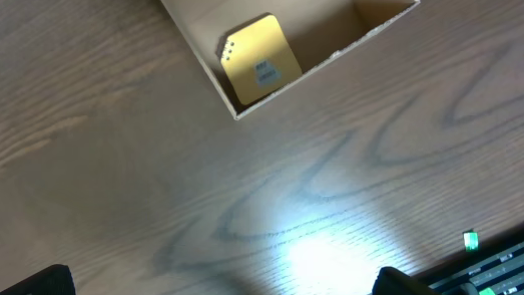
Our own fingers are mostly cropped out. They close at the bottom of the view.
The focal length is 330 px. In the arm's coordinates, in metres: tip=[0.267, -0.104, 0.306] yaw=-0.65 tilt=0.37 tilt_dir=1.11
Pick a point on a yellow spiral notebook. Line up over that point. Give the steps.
Yellow spiral notebook: at (258, 60)
Spot straight below the gripper: (237, 172)
Offset right in the image ≈ 0.023 m
Offset up in the image ≈ 0.134 m
Image right, in the arm's axes = (cos(yaw), sin(yaw)) = (cos(-0.65), sin(-0.65)) = (0.796, -0.605)
Image up, in the arm's axes = (-sin(yaw), cos(yaw)) = (0.605, 0.796)
Move = offset right × image right + offset up × image up = 0.023 × (0.796, -0.605) + 0.134 × (0.605, 0.796) = (0.099, 0.093) m
New position = tip + move = (0.267, -0.104) + (0.099, 0.093) = (0.366, -0.011) m
Distance to move = √(0.099² + 0.093²) = 0.136 m
Lined up to begin with (within 0.02 m)? 0.136 ≥ 0.02, so no
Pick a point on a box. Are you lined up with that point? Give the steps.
Box: at (332, 17)
Spot straight below the gripper: (237, 172)
Offset right in the image ≈ 0.107 m
Offset up in the image ≈ 0.186 m
Image right, in the arm's axes = (cos(yaw), sin(yaw)) = (cos(-0.65), sin(-0.65)) = (0.796, -0.605)
Image up, in the arm's axes = (-sin(yaw), cos(yaw)) = (0.605, 0.796)
Move = offset right × image right + offset up × image up = 0.107 × (0.796, -0.605) + 0.186 × (0.605, 0.796) = (0.198, 0.083) m
New position = tip + move = (0.267, -0.104) + (0.198, 0.083) = (0.465, -0.021) m
Distance to move = √(0.198² + 0.083²) = 0.215 m
Lined up (within 0.02 m)? 0.215 ≥ 0.02, so no
